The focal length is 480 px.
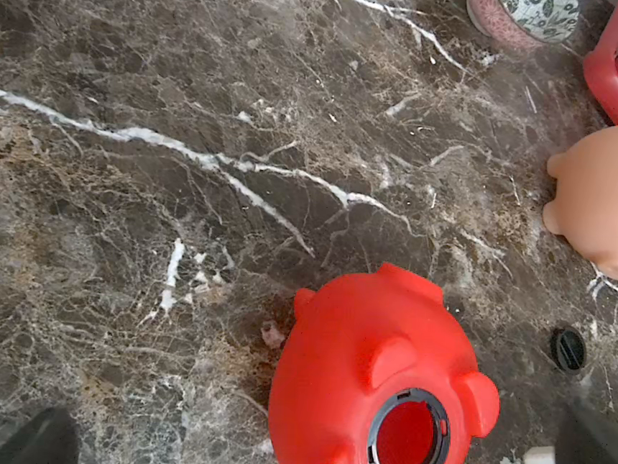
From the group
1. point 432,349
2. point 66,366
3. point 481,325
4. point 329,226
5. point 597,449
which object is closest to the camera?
point 597,449

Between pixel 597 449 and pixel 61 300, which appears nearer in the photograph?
pixel 597 449

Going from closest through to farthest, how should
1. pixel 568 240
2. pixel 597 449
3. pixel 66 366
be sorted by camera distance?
pixel 597 449, pixel 66 366, pixel 568 240

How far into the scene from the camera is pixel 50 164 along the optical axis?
27.0 cm

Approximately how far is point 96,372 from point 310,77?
226 millimetres

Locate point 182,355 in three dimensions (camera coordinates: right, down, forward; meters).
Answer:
(-0.072, 0.064, 0.288)

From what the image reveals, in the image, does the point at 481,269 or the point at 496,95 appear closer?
the point at 481,269

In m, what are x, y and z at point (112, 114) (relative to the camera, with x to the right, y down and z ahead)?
(-0.119, -0.068, 0.288)

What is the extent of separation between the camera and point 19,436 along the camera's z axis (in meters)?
0.089

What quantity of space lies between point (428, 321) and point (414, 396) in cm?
3.4

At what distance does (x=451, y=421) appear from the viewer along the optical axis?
243 millimetres

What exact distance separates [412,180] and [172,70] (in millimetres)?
196

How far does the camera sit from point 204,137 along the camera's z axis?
0.311 metres

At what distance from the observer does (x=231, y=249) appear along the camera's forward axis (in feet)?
1.013

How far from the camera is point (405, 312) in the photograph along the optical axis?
9.63 inches

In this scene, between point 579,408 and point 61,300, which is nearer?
point 579,408

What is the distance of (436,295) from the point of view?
270 mm

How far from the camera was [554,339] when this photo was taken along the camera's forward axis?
41.4 cm

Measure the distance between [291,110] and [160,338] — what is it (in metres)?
0.165

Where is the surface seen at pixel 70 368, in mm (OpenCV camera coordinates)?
(-124, 64, 264)

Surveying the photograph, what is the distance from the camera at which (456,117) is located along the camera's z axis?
1.343 ft

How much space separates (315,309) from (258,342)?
0.067 meters

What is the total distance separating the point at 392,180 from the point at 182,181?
0.523ft
